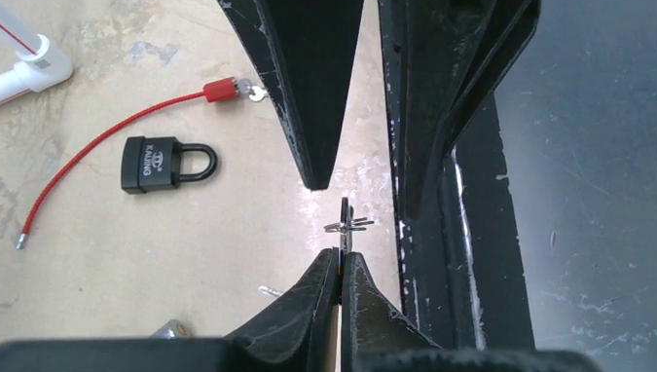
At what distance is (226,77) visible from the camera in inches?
18.90

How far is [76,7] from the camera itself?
1.767ft

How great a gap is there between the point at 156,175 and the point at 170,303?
122 mm

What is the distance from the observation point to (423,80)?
0.101 meters

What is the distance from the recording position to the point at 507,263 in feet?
1.214

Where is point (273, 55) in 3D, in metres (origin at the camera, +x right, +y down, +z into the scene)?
(-0.015, -0.036, 0.119)

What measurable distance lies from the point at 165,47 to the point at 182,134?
4.74 inches

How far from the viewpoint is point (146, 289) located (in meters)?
0.405

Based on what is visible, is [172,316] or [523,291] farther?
[172,316]

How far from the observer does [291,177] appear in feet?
1.411

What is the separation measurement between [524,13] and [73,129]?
1.606 feet

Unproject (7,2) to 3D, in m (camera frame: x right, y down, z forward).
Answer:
(-0.394, -0.226, 0.551)

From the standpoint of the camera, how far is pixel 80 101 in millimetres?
488

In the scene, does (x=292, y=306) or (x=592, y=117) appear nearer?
(x=292, y=306)

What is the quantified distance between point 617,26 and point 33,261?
2.172 feet

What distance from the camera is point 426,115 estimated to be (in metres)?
0.107

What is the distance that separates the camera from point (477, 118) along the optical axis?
16.67 inches

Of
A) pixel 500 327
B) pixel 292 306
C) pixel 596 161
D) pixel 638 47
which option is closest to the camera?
pixel 292 306

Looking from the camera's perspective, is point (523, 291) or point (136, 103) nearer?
point (523, 291)

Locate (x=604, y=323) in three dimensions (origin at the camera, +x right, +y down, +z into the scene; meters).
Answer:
(0.242, 0.121, 0.342)

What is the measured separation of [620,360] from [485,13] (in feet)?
1.233

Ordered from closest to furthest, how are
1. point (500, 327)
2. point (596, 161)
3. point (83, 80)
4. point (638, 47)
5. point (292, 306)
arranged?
point (292, 306) < point (500, 327) < point (596, 161) < point (638, 47) < point (83, 80)

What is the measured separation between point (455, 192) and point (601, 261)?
147mm
